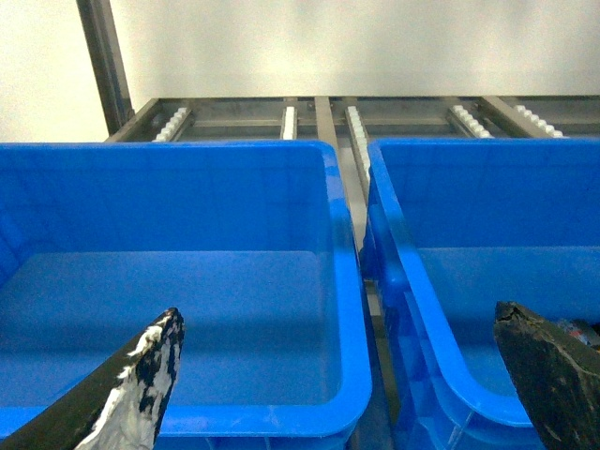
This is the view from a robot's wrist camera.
Q1. How far must I push the gripper forward so the fingertips line up with the blue crate at (230, 233)? (Unit: centimetres)
A1. The along-axis distance from the fingertips to the blue crate at (230, 233) works out to 34.5 centimeters.

Q2. Sideways distance, fingertips to the blue crate at (230, 233)? (Unit: centimetres)
A2. In the left-right direction, the blue crate at (230, 233) is displaced from the claw by 10.7 centimeters to the left.

